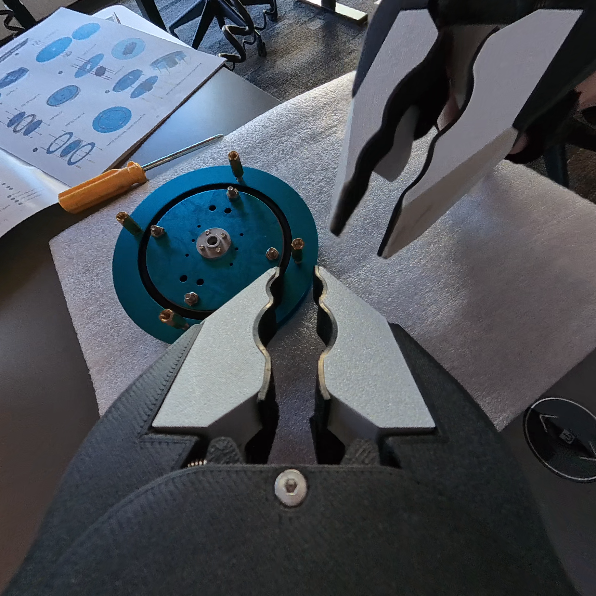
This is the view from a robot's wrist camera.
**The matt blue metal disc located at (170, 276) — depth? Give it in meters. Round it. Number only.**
0.16

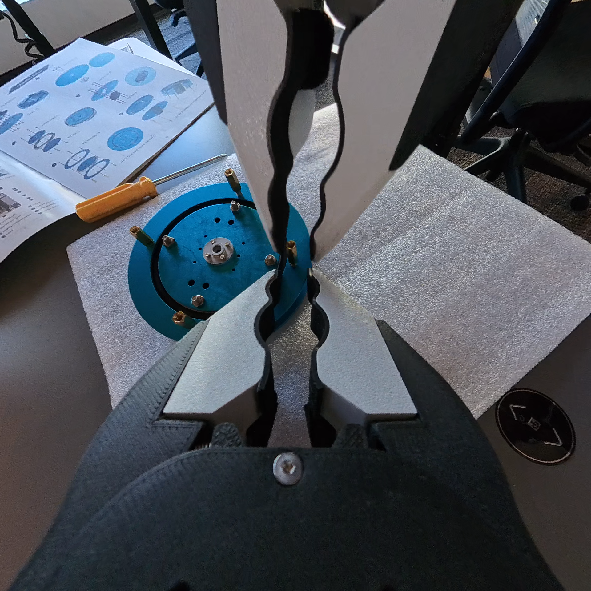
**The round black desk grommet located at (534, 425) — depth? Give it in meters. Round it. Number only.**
0.13

